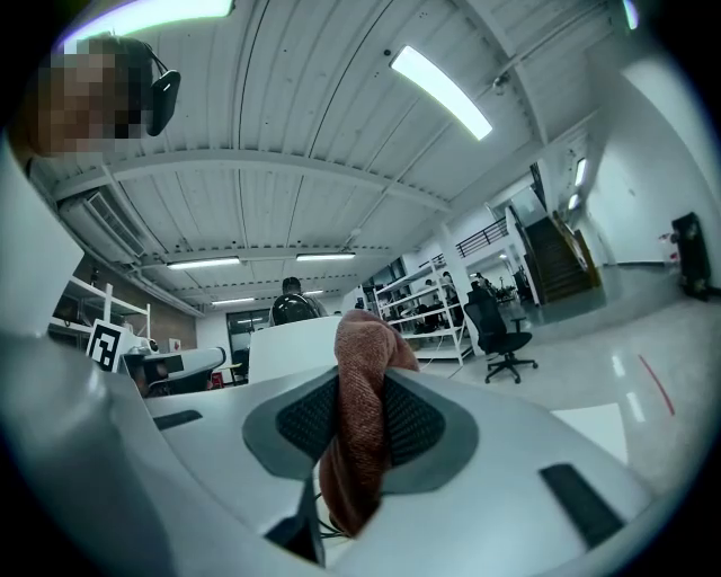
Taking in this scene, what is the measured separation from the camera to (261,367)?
177 millimetres

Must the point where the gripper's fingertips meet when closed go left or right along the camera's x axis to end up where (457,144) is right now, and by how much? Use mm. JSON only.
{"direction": "right", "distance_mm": 1236}

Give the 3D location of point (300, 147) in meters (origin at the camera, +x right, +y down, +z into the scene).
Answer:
(-0.638, -1.413, 1.406)

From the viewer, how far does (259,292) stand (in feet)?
14.904

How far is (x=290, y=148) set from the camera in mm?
1381

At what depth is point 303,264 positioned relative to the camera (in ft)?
13.427

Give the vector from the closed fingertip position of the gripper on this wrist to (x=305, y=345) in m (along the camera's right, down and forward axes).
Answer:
(-0.059, 0.017, 0.080)

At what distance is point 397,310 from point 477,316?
2524mm

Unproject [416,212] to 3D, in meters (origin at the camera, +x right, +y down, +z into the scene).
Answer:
(1.038, -1.405, 3.072)

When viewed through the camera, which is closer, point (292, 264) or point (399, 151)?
point (399, 151)

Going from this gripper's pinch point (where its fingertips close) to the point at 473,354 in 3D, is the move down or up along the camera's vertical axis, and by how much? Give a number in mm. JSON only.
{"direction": "down", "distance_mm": 1200}

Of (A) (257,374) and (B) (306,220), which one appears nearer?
(A) (257,374)

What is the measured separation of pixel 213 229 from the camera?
207.1 cm

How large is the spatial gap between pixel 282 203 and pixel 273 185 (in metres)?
0.342

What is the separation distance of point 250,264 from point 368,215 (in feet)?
9.039

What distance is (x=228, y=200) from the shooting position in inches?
67.76

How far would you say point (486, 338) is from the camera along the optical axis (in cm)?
165.8

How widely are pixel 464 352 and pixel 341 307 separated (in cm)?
413.7

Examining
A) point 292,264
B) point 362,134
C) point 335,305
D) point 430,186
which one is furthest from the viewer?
point 335,305

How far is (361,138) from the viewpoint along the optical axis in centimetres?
146.9

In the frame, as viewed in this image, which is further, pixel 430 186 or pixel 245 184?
pixel 430 186

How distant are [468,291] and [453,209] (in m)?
1.561

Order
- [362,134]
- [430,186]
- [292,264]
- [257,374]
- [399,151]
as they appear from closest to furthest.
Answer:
[257,374] < [362,134] < [399,151] < [430,186] < [292,264]

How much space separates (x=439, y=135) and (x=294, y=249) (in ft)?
10.023

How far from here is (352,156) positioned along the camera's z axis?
168.1cm

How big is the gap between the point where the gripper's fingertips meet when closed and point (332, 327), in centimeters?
11.0

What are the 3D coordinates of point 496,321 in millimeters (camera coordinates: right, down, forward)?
(1748, 482, 1870)
